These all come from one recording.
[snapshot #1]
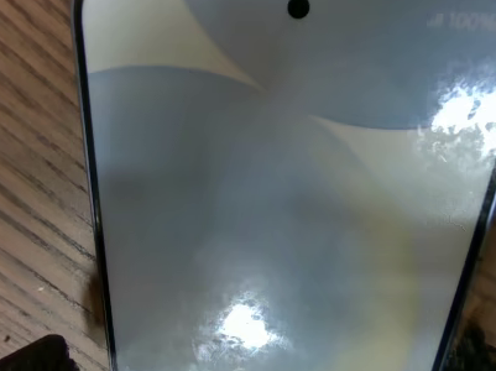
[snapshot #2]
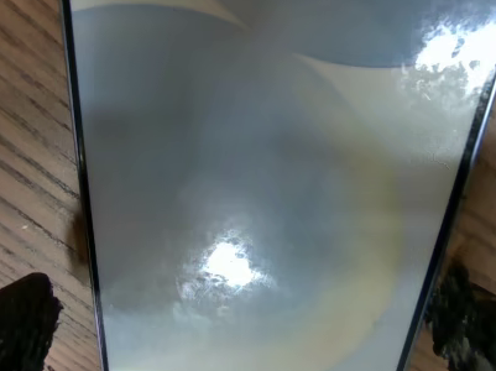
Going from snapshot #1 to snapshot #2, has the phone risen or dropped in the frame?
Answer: Risen
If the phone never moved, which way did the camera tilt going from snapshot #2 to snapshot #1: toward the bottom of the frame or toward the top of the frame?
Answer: Toward the top of the frame
